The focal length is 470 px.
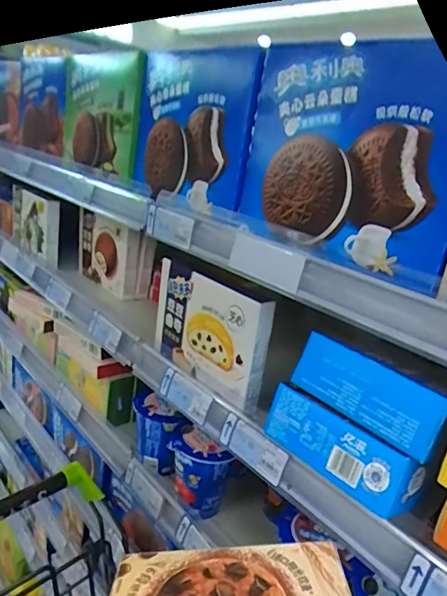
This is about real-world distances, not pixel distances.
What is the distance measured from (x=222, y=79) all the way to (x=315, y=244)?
22.3 centimetres

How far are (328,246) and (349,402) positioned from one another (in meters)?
0.140

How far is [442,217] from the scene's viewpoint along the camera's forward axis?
1.178ft

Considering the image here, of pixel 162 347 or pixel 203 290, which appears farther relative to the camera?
pixel 162 347

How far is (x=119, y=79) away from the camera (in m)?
0.647

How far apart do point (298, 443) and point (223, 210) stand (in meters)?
0.262

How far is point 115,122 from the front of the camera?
68.6cm

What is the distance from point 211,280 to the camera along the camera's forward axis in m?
0.576

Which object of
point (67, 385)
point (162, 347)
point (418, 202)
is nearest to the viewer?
point (418, 202)

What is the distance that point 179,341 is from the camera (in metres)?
0.636

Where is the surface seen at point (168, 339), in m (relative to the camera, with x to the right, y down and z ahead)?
(-0.076, 0.058, 0.656)

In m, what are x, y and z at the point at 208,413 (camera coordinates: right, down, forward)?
(-0.018, 0.139, 0.571)

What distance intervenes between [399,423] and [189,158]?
37.5 centimetres

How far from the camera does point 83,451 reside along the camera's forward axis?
3.164 feet

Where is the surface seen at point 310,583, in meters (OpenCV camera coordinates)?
(0.058, 0.191, 0.317)

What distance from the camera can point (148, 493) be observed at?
70.1 centimetres

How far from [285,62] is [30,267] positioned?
76.3 cm

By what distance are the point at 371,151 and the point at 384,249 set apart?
0.082 meters

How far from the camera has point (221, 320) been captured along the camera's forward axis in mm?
559

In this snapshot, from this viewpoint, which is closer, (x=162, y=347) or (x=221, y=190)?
(x=221, y=190)

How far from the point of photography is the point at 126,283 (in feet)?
2.927

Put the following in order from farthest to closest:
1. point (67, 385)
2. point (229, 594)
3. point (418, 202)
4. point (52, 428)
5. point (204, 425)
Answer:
point (52, 428), point (67, 385), point (204, 425), point (418, 202), point (229, 594)

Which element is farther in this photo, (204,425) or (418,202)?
(204,425)
